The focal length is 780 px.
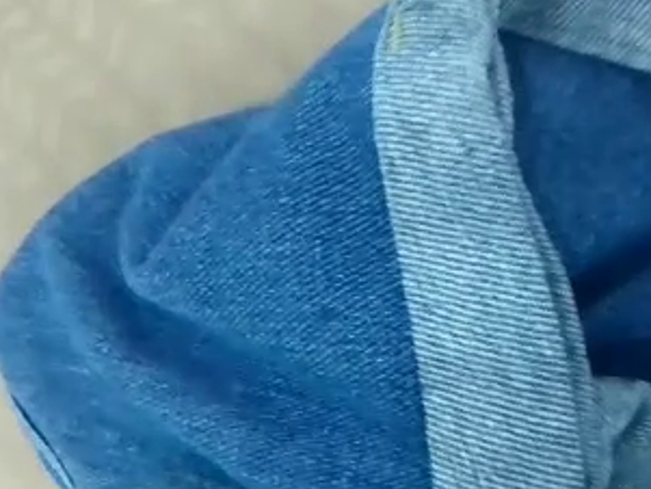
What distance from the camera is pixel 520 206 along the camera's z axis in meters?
0.105

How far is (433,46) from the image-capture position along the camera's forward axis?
110 millimetres

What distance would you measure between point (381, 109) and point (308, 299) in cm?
3.2

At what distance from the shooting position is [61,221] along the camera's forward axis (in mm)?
171

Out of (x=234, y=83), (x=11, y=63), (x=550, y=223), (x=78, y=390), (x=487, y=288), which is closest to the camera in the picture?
(x=487, y=288)

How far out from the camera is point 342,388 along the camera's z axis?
0.122 metres

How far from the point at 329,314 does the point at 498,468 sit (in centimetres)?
3.5

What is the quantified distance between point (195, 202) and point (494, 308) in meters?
0.060

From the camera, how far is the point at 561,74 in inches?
4.95

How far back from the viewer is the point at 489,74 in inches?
4.21

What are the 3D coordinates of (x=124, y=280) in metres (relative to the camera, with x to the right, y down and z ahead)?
(-0.040, 0.007, 0.153)

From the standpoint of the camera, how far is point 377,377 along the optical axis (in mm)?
118

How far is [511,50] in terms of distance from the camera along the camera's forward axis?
0.126 meters

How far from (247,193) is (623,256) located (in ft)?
0.212

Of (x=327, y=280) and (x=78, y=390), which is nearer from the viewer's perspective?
(x=327, y=280)

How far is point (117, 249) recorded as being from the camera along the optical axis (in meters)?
0.156

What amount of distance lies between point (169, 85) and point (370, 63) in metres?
0.114

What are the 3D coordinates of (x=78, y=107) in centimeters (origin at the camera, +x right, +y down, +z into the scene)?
(-7.6, -4.3, 23.0)

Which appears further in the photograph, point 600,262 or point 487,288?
point 600,262

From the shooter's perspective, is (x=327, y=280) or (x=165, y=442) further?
(x=165, y=442)

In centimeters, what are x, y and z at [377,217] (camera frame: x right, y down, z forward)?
(0.8, -0.4, 11.7)

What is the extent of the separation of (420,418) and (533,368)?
0.020 metres

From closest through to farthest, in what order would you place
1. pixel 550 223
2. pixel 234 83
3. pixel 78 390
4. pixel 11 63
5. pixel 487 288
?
pixel 487 288, pixel 550 223, pixel 78 390, pixel 234 83, pixel 11 63
